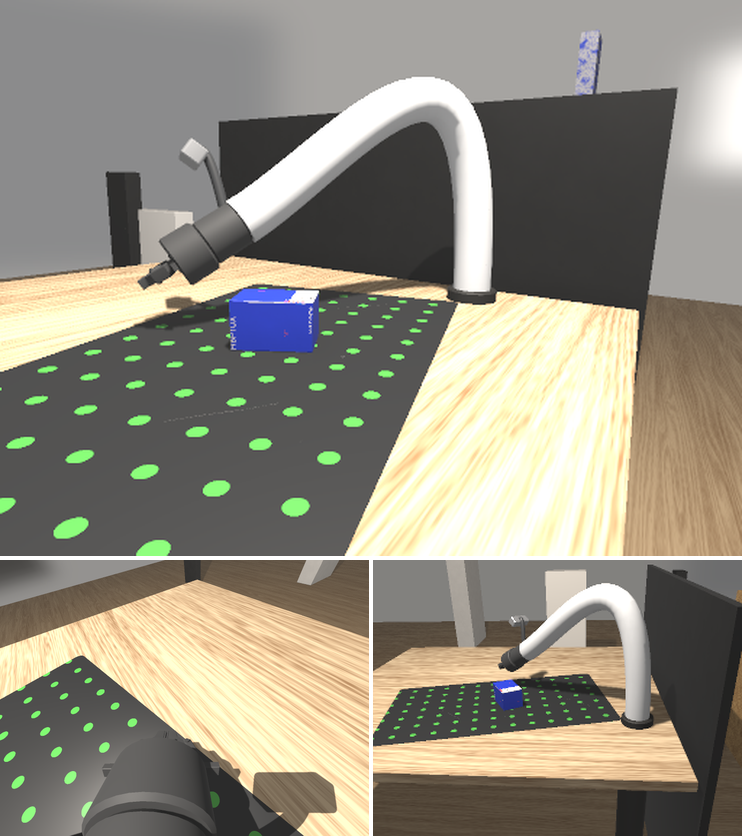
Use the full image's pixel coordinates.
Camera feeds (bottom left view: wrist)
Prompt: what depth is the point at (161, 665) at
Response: 33.2 cm.

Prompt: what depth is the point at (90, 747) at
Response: 23.2 cm.

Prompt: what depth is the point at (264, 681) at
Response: 27.8 cm.

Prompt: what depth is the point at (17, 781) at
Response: 21.2 cm.

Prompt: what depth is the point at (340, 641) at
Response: 32.6 cm.

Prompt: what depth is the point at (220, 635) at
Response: 38.2 cm.

